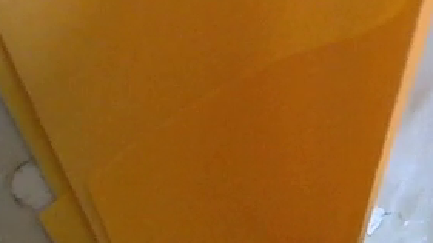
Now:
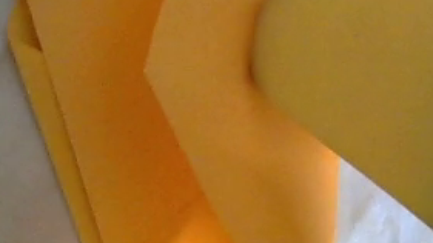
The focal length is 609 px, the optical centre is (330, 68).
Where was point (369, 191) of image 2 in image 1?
out of view
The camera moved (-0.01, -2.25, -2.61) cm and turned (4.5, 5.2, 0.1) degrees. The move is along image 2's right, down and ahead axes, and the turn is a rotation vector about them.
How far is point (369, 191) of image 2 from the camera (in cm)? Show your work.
In image 1: out of view, so can't triangulate
Estimated depth ≈ 17.8 cm
